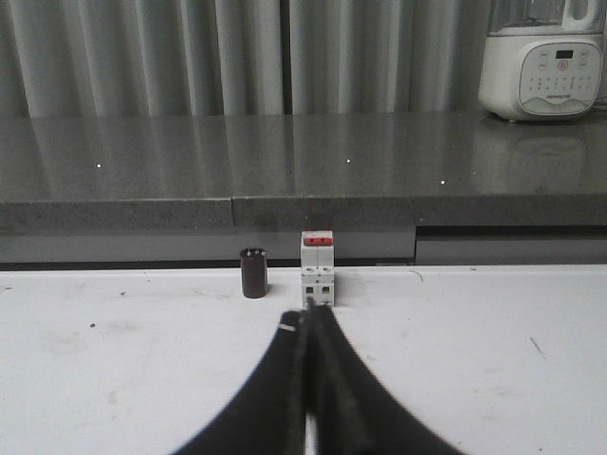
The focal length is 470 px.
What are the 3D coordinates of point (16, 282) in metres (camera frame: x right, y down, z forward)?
(-0.356, 0.082, 0.591)

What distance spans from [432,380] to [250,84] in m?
0.958

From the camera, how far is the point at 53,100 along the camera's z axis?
47.89 inches

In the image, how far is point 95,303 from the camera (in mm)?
536

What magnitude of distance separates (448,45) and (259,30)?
454 millimetres

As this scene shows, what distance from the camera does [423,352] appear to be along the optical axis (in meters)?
0.440

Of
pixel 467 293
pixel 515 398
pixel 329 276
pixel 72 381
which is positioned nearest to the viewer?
pixel 515 398

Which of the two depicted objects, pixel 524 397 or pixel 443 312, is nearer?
pixel 524 397

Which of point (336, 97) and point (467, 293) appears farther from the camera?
point (336, 97)

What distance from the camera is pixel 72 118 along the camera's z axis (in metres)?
1.195

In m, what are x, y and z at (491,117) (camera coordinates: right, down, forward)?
(0.423, -0.220, 1.039)

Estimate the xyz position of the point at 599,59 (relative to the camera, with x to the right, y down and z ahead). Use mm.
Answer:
(542, -285, 851)

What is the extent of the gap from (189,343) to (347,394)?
41.7 cm

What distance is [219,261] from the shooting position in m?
0.614

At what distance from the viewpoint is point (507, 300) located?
1.700ft

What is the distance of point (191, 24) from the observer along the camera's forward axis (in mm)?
1122

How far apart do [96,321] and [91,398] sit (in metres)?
0.122

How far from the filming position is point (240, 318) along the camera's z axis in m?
0.501

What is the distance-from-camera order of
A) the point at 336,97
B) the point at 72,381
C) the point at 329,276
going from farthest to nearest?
the point at 336,97, the point at 329,276, the point at 72,381

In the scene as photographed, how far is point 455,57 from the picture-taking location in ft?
3.778

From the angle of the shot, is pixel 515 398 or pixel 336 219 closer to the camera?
pixel 515 398

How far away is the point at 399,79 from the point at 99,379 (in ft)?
3.239

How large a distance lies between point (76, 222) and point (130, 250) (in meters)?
0.073
